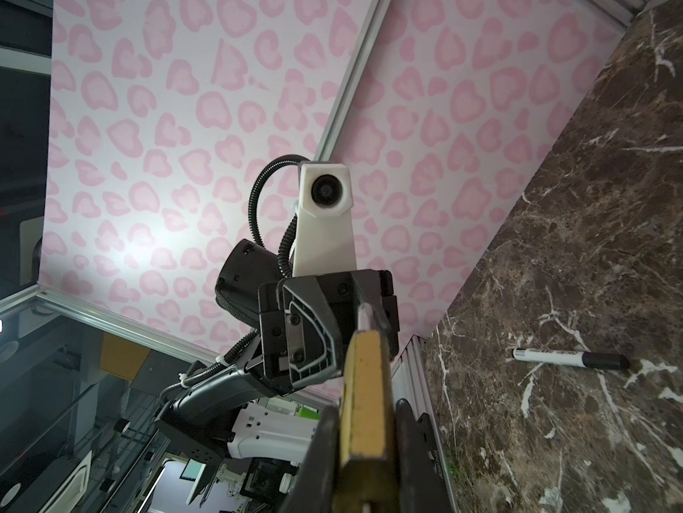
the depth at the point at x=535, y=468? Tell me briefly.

Depth: 31.2 centimetres.

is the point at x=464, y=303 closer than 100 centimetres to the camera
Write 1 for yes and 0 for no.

1

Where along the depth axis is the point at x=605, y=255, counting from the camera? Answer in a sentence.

It's about 32.8 centimetres away.

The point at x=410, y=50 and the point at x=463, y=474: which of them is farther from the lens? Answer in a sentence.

The point at x=410, y=50 is more distant.

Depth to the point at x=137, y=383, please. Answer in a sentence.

That's 91.3 centimetres.

